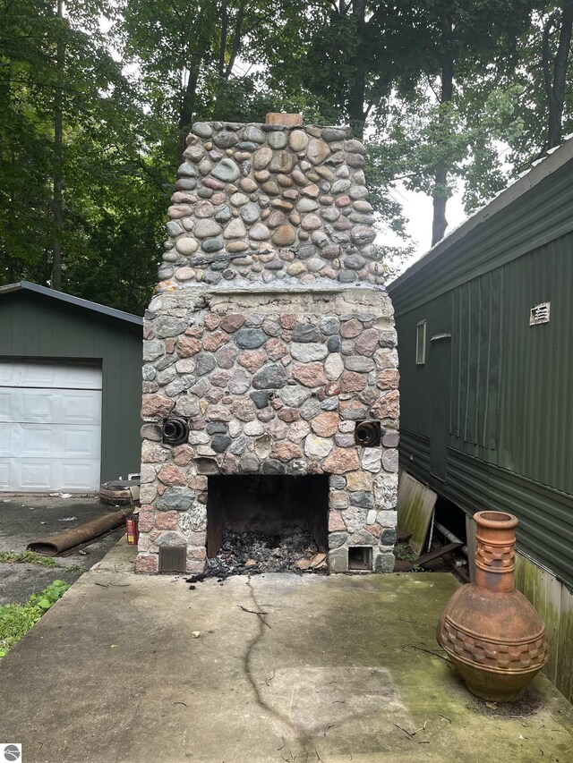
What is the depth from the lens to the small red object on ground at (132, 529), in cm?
539.8
